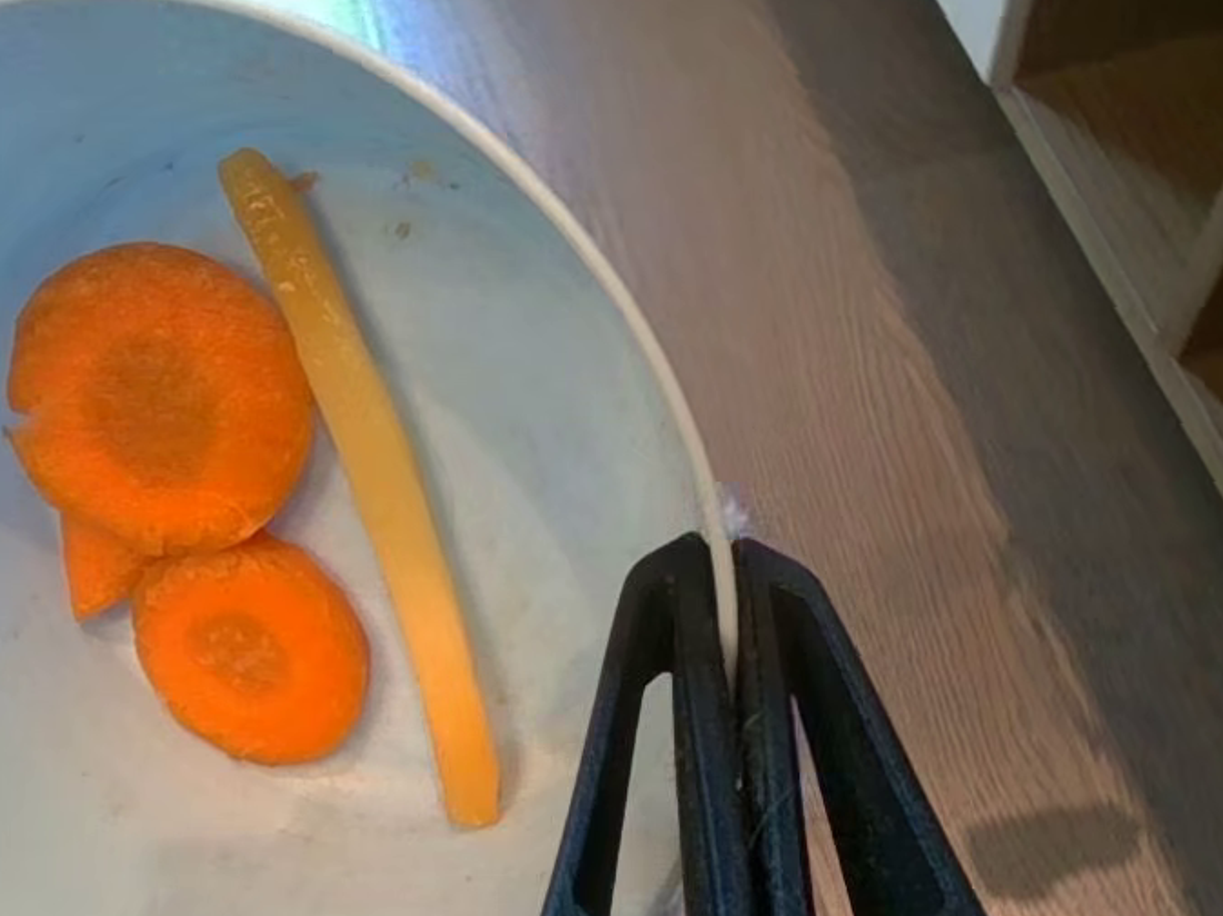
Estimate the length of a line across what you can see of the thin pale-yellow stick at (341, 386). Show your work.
True size ≈ 9.6 cm
Opposite edges: (257, 151), (497, 817)
Size in the image = √((497 - 257)² + (817 - 151)²) = 708 px
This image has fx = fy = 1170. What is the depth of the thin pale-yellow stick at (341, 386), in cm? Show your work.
Distance from the camera = focal length · true size / size in the image = 1170 · 9.6 / 708 = 15.9 cm
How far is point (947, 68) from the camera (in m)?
0.790
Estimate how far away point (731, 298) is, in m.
0.712
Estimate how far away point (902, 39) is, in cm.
80.5
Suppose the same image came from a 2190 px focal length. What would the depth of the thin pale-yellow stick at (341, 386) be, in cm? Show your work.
Distance from the camera = focal length · true size / size in the image = 2190 · 9.6 / 708 = 29.7 cm
